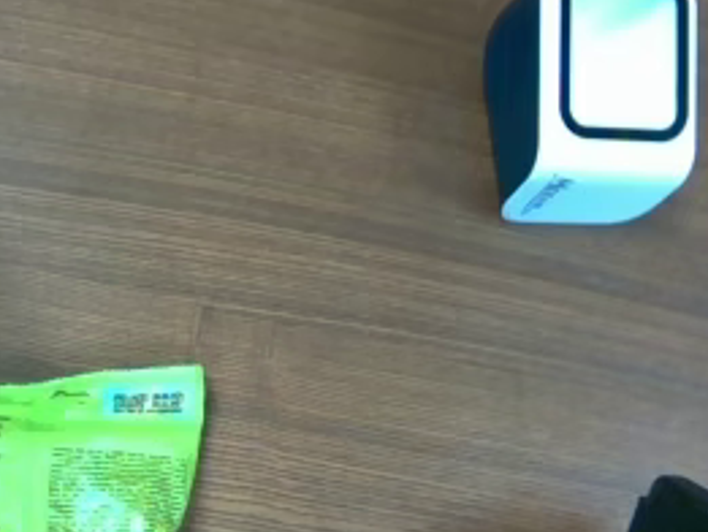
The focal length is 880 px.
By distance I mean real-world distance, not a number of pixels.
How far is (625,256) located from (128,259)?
0.274 m

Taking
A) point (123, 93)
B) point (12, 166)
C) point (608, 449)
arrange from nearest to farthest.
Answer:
1. point (12, 166)
2. point (123, 93)
3. point (608, 449)

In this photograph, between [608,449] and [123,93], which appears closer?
[123,93]

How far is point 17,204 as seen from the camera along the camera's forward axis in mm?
404

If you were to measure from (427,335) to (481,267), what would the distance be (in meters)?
0.051

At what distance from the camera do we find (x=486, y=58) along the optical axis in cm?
51.8

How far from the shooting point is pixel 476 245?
487mm

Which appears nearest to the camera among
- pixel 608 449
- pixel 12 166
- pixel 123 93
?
pixel 12 166

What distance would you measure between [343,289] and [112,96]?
0.154 m

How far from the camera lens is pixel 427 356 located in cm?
45.8

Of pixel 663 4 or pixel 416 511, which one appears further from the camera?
pixel 663 4

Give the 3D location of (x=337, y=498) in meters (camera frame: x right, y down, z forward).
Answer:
(-0.009, 0.107, 0.421)

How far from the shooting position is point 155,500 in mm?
366

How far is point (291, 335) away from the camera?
436 mm

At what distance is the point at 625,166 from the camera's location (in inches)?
18.07

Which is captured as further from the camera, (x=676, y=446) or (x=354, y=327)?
(x=676, y=446)

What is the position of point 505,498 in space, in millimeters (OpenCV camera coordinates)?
(70, 111, 451)

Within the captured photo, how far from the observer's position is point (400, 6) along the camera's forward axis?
1.698 feet

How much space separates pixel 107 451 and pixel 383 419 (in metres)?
0.139

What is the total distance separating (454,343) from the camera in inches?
18.33

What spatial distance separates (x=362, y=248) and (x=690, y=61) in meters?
0.189

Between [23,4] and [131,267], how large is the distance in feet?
0.506

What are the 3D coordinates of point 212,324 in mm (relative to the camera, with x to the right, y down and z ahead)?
(-69, 28, 423)
